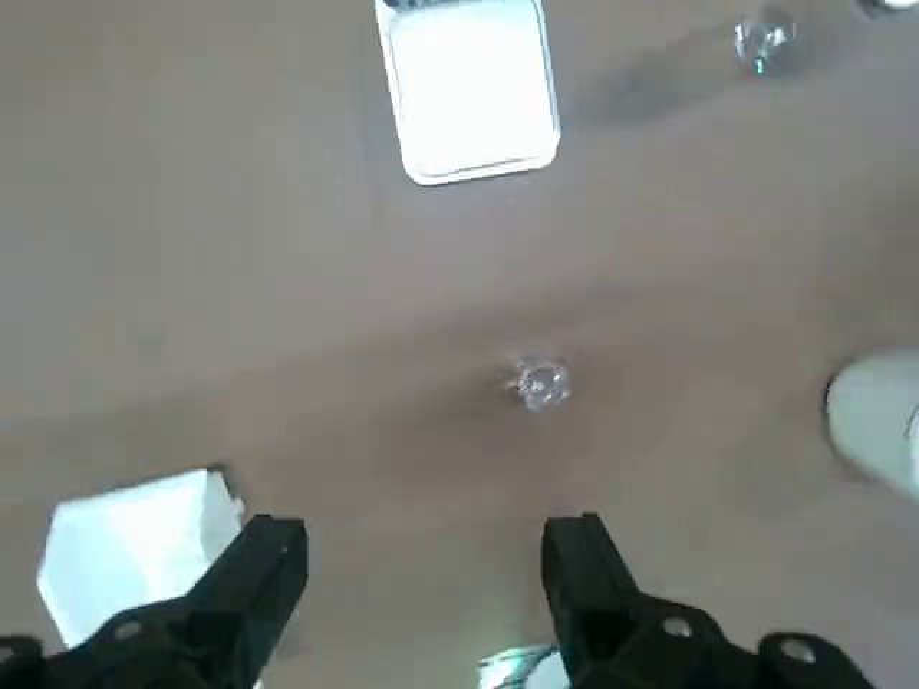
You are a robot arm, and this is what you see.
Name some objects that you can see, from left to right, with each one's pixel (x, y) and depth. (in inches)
- white box: [108, 554]; 22.1 in
- white rectangular tray: [470, 82]; 20.0 in
- clear crystal knob: [540, 385]; 24.0 in
- clear crystal knob: [768, 32]; 21.1 in
- white cylindrical bottle: [873, 402]; 22.2 in

